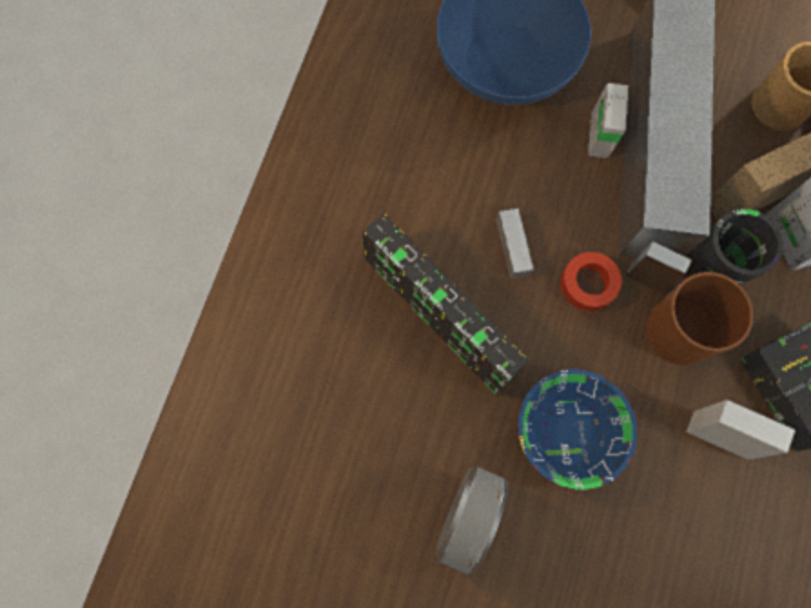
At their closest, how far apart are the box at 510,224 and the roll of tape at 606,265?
3.0 cm

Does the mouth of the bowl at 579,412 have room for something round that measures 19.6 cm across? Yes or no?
no

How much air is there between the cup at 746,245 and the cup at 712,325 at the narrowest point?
1.0 cm

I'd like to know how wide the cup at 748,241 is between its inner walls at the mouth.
5.3 cm

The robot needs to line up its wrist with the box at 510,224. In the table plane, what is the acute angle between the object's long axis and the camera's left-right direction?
79 deg

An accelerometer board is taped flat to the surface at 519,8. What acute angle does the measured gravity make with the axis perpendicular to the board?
44 deg

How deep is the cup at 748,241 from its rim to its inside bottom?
7.2 cm

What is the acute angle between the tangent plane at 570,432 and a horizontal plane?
0 deg

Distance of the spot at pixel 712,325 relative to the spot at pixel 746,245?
8.2 cm

